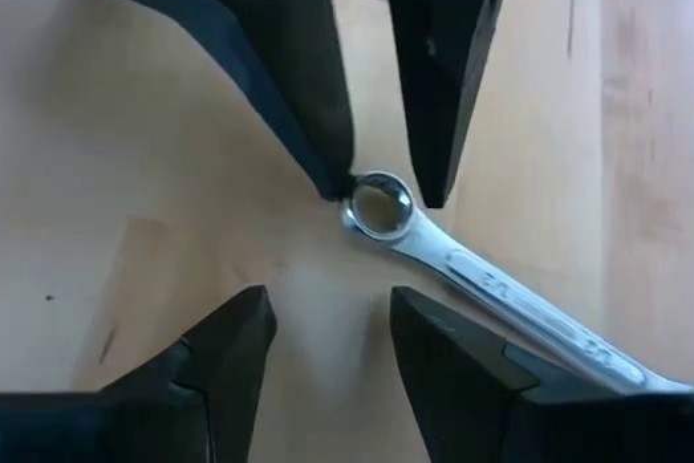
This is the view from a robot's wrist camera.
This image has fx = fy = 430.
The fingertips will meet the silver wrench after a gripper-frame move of 2.2 centimetres to the right, 1.4 centimetres up and 1.0 centimetres forward.
